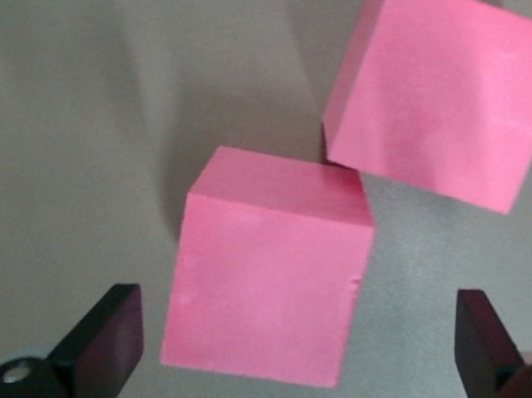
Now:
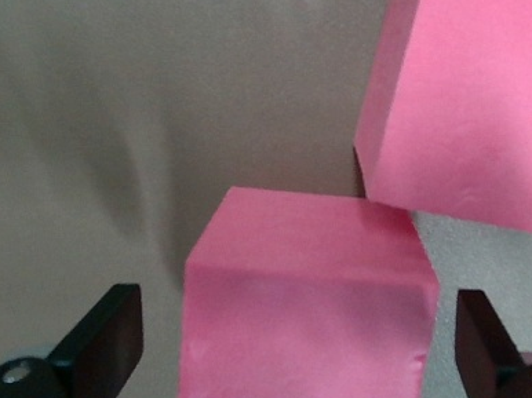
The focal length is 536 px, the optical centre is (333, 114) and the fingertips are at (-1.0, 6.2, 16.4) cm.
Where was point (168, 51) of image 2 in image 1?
[178, 29]
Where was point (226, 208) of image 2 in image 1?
[216, 161]
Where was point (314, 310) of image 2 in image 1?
[280, 240]
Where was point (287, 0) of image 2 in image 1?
out of view
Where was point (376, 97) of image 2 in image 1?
[343, 84]
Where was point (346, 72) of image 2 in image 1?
[322, 62]
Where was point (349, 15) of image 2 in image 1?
[328, 17]
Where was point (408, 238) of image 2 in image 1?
[356, 194]
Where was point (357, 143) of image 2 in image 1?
[325, 119]
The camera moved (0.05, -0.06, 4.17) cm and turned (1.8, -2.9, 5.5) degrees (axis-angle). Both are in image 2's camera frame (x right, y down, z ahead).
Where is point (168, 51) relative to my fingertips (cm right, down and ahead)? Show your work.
In image 1: (178, 29)
Lens distortion: small
Corrected for the turn = (178, 29) rotated by (-1.8, 2.9, -5.5) degrees = (201, 61)
Parallax in x = 201 − 168 = 33 px
Pixels from centre = 201 − 333 = -132 px
Depth = (focal length × move right − pixels from centre × move ahead) / parallax = (536 × 0.05 − (-132) × 4.17) / 33 = (26.8 − (-550.44)) / 33 = 577.24 / 33 = 17.5 cm
Right of the camera = (x − centre x) × depth / focal length = (168 − 333) × 17.5 / 536 = -5.4 cm
Down from the camera = (y − centre y) × depth / focal length = (51 − 114) × 17.5 / 536 = -2.1 cm
From the fingertips = (right, down, depth) − fingertips = (-5.4, -2.1, 17.5) − (-1.0, 6.2, 16.4) = (-4.4, -8.3, 1.1) cm
If I closed now, would that point be between the fingertips? no
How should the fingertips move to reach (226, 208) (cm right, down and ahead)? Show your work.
In image 1: (216, 161)
Lens distortion: small
Corrected for the turn = (216, 161) rotated by (-1.8, 2.9, -5.5) degrees = (250, 187)
Parallax in x = 250 − 226 = 24 px
Pixels from centre = 250 − 333 = -83 px
Depth = (focal length × move right − pixels from centre × move ahead) / parallax = (536 × 0.05 − (-83) × 4.17) / 24 = (26.8 − (-346.11)) / 24 = 372.91 / 24 = 15.5 cm
Right of the camera = (x − centre x) × depth / focal length = (226 − 333) × 15.5 / 536 = -3.1 cm
Down from the camera = (y − centre y) × depth / focal length = (208 − 114) × 15.5 / 536 = 2.7 cm
From the fingertips = (right, down, depth) − fingertips = (-3.1, 2.7, 15.5) − (-1.0, 6.2, 16.4) = (-2.1, -3.5, -0.9) cm
If I closed now, would that point be between the fingertips? no
